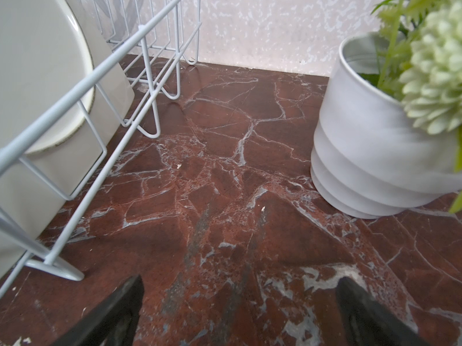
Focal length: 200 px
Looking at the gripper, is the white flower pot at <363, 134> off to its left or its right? For the white flower pot at <363, 134>, it's right.
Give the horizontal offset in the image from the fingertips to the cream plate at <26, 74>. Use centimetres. 14.1 centimetres left, roughly.
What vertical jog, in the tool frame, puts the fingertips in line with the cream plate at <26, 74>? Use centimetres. Shift 8.5 centimetres up.
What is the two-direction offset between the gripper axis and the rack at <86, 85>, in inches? The gripper should go 3.0 inches left and 3.2 inches up.
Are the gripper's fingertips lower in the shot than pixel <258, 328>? No.
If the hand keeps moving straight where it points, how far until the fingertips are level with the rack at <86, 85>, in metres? 0.047 metres.
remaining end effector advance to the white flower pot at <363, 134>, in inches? Around 2.4 inches to go.
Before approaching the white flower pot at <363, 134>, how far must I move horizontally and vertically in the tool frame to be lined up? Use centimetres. Shift 8.3 centimetres right and 5.2 centimetres up.
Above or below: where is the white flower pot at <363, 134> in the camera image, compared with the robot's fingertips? The white flower pot at <363, 134> appears above the robot's fingertips in the camera image.
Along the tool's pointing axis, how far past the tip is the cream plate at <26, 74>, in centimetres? 8.7 centimetres in the pointing direction.
